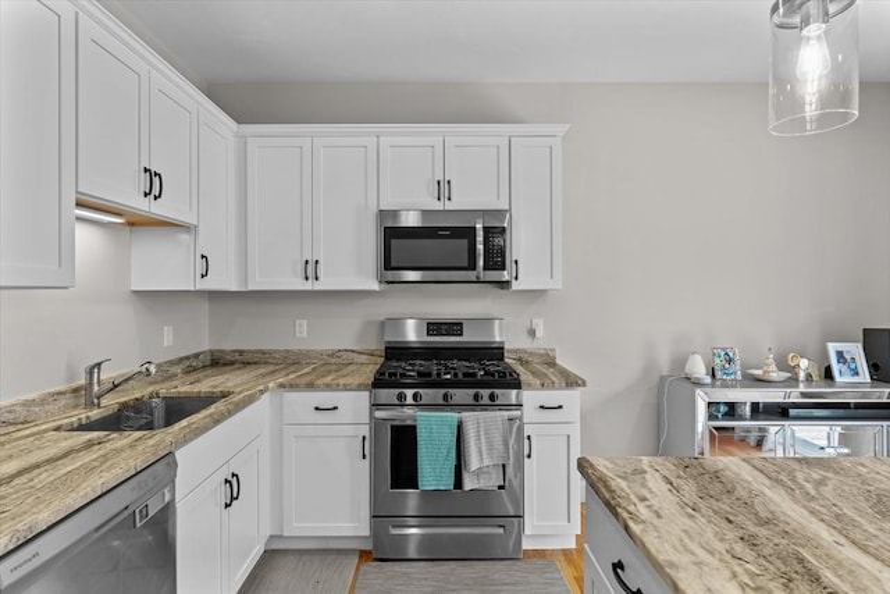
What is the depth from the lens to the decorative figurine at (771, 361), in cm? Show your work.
Edge pixels: (770, 346), (770, 376)
Physical size parallel to the image plane ≈ 18.0 cm
Apparent size = 376 − 346 = 30 px
Focal length ≈ 550 px
Distance from the camera = focal length × physical size / apparent size = 550 × 18.0 / 30 = 330.0 cm
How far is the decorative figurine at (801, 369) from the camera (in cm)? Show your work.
Edge pixels: (789, 365), (817, 365)
Physical size parallel to the image plane ≈ 17.2 cm
Apparent size = 817 − 789 = 28 px
Distance from the camera = focal length × physical size / apparent size = 550 × 17.2 / 28 = 337.9 cm
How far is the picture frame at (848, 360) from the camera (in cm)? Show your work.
Edge pixels: (825, 343), (870, 381)
Physical size parallel to the image plane ≈ 35.0 cm
Apparent size = √((870 − 825)² + (381 − 343)²) = 59 px
Distance from the camera = focal length × physical size / apparent size = 550 × 35.0 / 59 = 326.3 cm
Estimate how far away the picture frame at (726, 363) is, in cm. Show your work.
Edge pixels: (726, 346), (726, 380)
Physical size parallel to the image plane ≈ 20.6 cm
Apparent size = 380 − 346 = 34 px
Distance from the camera = focal length × physical size / apparent size = 550 × 20.6 / 34 = 333.2 cm
